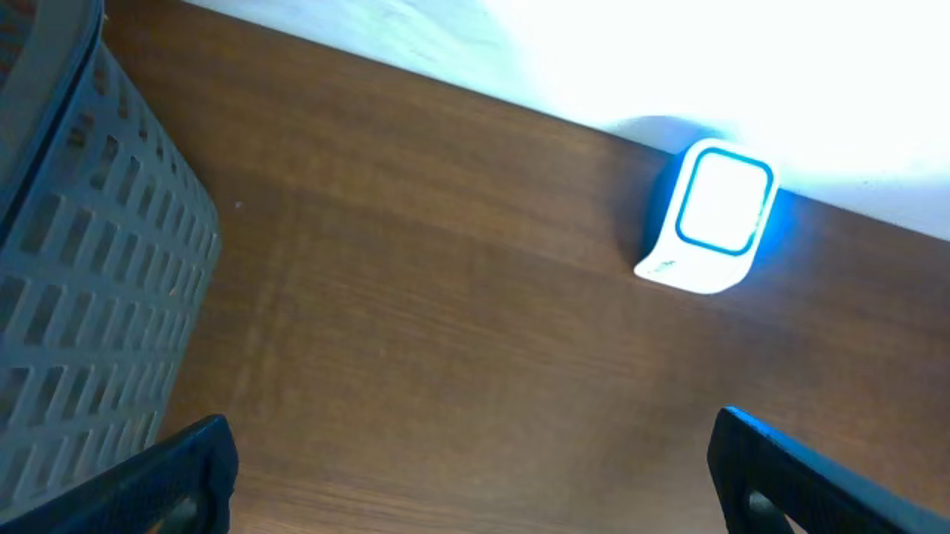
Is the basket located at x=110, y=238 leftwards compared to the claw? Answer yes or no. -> yes
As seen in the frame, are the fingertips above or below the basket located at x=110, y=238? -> below
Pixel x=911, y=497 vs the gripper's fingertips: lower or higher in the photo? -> lower
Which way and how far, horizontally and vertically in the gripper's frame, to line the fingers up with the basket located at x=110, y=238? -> left 192 mm and down 23 mm
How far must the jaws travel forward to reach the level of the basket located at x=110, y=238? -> 162 mm
